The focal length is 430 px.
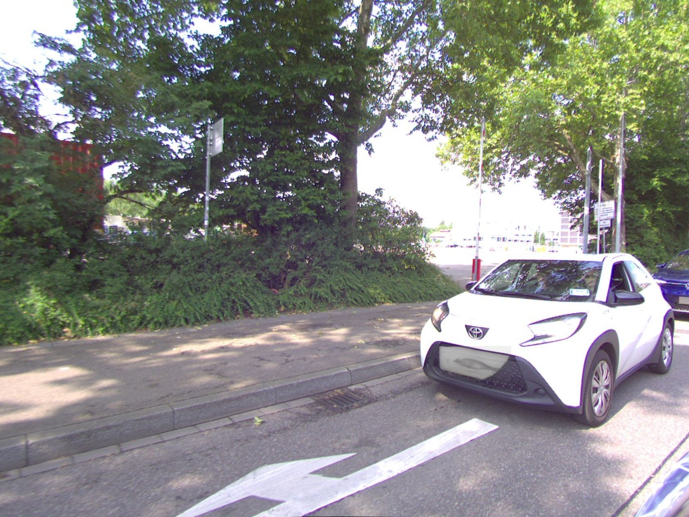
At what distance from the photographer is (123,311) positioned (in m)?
6.40

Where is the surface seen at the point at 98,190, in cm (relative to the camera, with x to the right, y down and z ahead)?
(-395, -106, 685)

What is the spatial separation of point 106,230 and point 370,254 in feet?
20.9

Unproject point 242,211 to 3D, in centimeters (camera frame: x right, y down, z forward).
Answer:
(-223, -98, 933)

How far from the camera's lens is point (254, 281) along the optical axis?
27.4 ft

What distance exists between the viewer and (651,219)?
931 inches

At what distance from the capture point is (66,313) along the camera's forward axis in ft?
19.5

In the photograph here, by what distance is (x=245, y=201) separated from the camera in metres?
8.65

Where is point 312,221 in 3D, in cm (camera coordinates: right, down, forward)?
(-70, -77, 930)

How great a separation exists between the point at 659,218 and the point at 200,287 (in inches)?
1052

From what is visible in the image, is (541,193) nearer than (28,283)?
No

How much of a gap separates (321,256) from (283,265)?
878 millimetres

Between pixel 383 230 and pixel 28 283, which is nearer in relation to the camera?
pixel 28 283

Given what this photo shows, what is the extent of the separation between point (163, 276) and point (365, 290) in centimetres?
424

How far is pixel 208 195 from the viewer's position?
7868 millimetres

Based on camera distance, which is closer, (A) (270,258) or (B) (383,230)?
(A) (270,258)

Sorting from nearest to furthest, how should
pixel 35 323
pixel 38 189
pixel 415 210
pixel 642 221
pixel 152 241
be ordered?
pixel 35 323 < pixel 38 189 < pixel 152 241 < pixel 415 210 < pixel 642 221

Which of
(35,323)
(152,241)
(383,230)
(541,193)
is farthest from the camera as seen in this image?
(541,193)

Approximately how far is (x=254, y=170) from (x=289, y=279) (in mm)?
2212

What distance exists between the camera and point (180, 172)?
8035 mm

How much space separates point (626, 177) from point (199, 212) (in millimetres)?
23017

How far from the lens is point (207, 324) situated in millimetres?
6953

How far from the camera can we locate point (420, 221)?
1137 cm
